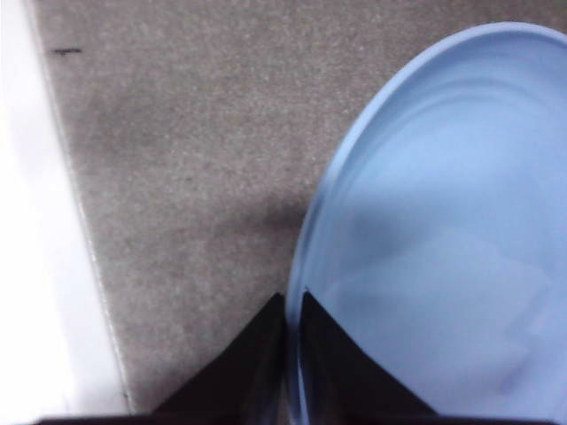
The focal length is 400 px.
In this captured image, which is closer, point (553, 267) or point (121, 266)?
point (121, 266)

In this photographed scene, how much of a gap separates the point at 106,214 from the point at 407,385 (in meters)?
0.125

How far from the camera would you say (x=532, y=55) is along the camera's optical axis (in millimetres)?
146

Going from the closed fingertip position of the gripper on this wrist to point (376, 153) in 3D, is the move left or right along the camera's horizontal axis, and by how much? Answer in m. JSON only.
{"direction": "right", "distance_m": 0.029}

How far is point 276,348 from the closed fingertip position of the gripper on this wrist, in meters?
0.028

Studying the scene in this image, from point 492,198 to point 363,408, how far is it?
0.118 metres

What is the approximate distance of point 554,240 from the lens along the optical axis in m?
0.167

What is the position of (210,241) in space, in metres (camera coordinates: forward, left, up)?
(0.145, 0.029, -0.011)

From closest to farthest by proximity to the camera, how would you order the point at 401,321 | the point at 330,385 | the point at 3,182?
1. the point at 330,385
2. the point at 3,182
3. the point at 401,321

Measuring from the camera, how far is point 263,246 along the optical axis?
0.150 meters

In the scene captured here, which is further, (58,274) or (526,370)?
(526,370)

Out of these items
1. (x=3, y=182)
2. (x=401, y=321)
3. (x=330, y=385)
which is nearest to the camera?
(x=330, y=385)

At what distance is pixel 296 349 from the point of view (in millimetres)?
110

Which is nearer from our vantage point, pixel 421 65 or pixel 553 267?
pixel 421 65

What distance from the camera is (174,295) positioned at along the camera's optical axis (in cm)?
14.3

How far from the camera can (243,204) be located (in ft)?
0.483

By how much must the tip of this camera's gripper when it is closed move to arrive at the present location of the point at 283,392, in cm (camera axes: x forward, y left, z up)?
(0.2, 0.3, -2.7)

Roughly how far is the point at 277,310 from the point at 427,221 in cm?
7.2

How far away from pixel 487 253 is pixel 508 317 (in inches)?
1.14

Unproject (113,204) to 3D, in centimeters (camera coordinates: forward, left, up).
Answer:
(13.7, 6.0, 0.2)

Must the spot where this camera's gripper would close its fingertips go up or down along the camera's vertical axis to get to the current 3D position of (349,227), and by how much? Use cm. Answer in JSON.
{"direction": "up", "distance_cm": 2.4}

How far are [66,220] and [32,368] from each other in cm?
5.1

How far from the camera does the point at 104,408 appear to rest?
13.9 centimetres

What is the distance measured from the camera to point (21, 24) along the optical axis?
12.7 cm

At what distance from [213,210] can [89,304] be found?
52 millimetres

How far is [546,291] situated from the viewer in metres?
0.167

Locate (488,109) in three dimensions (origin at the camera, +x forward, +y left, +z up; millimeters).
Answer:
(150, -74, 38)
